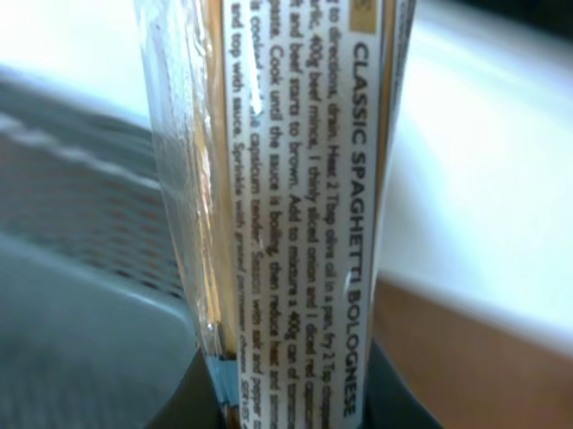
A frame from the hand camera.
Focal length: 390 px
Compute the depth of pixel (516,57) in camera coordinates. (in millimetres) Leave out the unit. 345
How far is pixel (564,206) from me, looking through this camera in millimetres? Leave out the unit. 426
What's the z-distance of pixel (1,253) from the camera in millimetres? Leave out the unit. 479
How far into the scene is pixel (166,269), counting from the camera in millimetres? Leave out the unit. 477
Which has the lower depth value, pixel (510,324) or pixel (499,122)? pixel (499,122)
